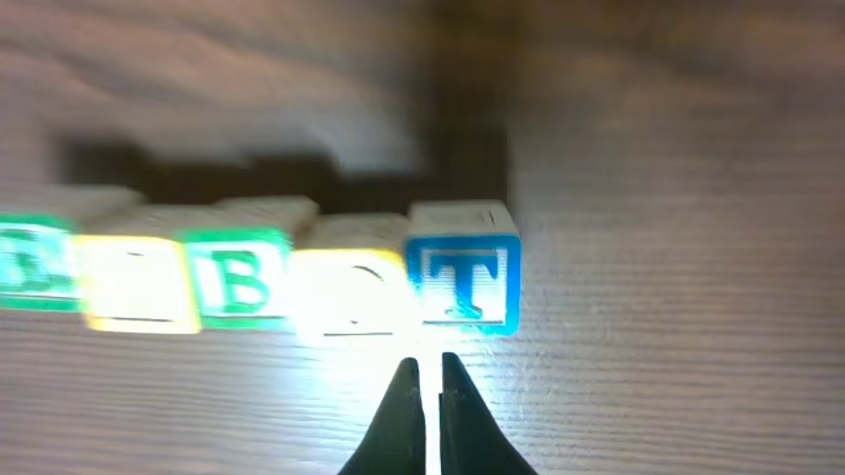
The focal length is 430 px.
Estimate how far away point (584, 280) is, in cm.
14.3
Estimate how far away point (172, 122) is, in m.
0.13
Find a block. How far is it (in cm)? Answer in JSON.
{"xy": [465, 248], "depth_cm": 10.7}
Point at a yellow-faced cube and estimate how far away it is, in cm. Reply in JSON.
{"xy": [136, 292], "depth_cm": 11.8}
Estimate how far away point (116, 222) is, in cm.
12.2
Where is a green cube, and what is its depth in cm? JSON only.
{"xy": [235, 257], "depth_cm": 11.3}
